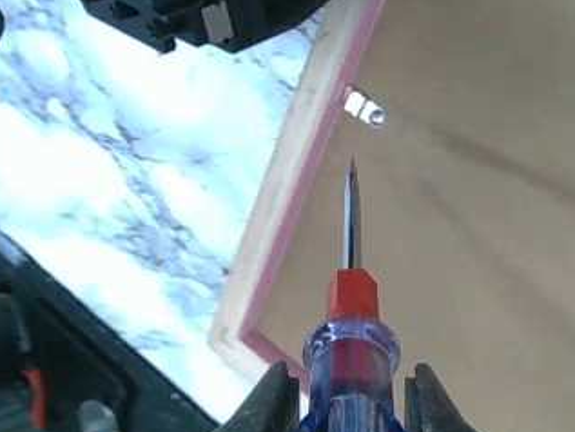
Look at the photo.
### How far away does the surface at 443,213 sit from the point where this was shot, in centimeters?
Depth: 24.6 centimeters.

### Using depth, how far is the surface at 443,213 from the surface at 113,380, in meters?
That's roughly 0.218 meters.

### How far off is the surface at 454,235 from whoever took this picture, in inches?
Depth: 9.6 inches.

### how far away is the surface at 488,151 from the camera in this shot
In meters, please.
About 0.233 meters.

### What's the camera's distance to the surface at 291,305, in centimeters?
About 29.6 centimeters from the camera.

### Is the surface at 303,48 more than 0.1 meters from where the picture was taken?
yes

